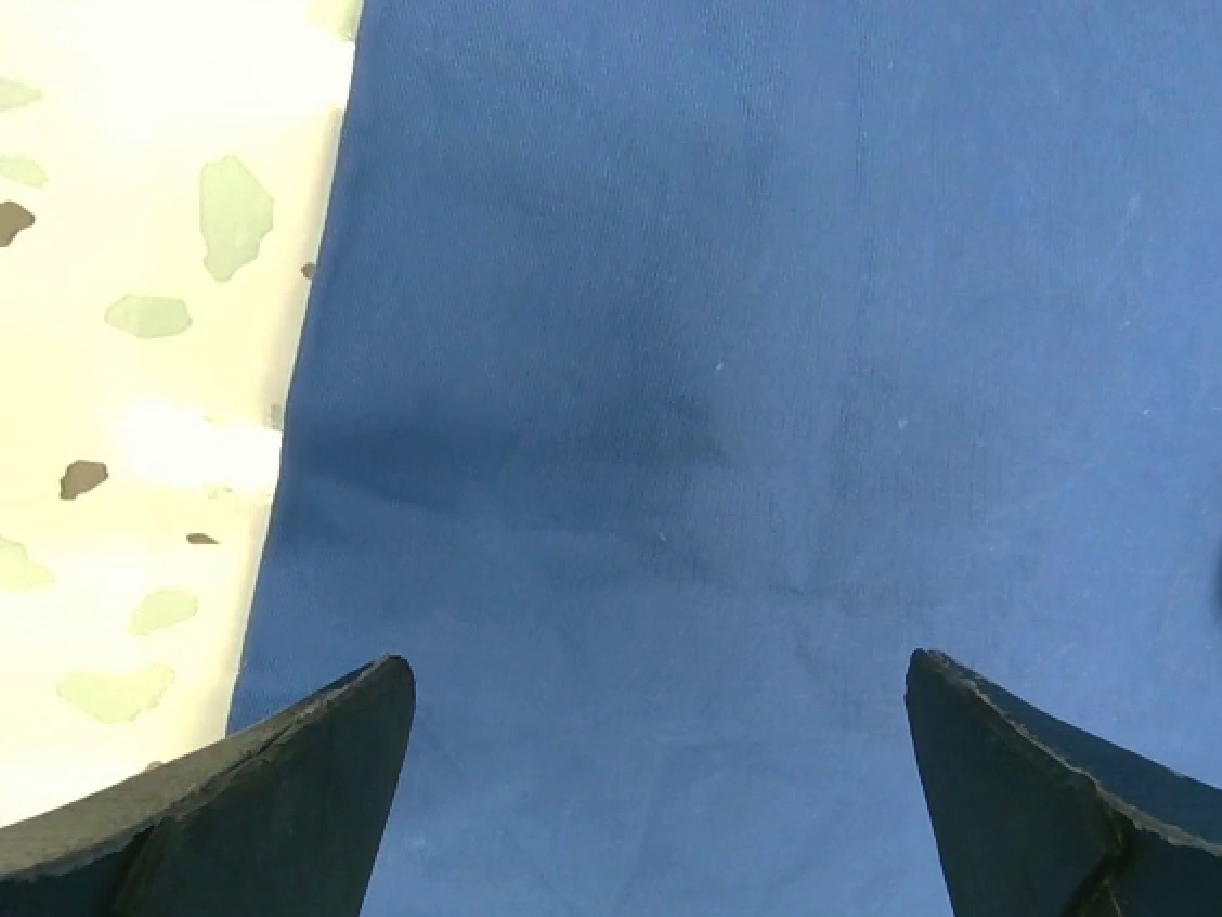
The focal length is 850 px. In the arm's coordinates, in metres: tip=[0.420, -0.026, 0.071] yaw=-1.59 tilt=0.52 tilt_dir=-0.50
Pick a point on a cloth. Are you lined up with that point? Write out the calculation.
Cloth: at (763, 347)
Spot straight below the gripper: (611, 549)
Offset right in the picture ≈ 0.034 m
Offset up in the picture ≈ 0.045 m
Picture right, in the arm's axes = (cos(yaw), sin(yaw)) = (cos(-1.59), sin(-1.59)) = (-0.019, -1.000)
Picture up, in the arm's axes = (-sin(yaw), cos(yaw)) = (1.000, -0.019)
Move = offset right × picture right + offset up × picture up = 0.034 × (-0.019, -1.000) + 0.045 × (1.000, -0.019) = (0.044, -0.035) m
Goal = tip + move = (0.420, -0.026) + (0.044, -0.035) = (0.464, -0.061) m
Distance to move = √(0.044² + (-0.035)²) = 0.056 m
Lined up (within 0.02 m)? 0.056 ≥ 0.02, so no
